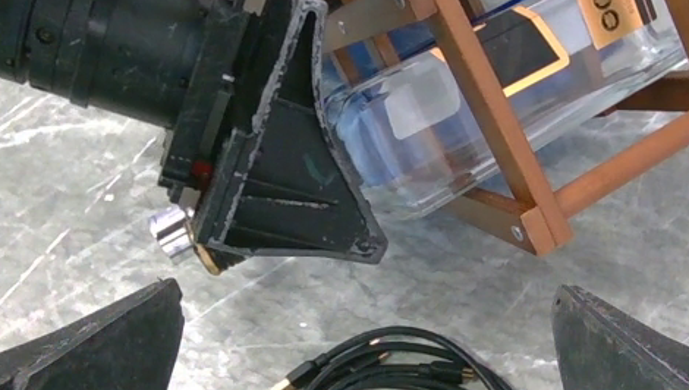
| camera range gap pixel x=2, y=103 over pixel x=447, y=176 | 319 millimeters. |
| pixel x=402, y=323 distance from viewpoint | 411 millimeters. |
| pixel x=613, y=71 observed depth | 297 millimeters. |
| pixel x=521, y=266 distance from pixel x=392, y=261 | 87 millimeters. |
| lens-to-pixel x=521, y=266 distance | 415 millimeters. |
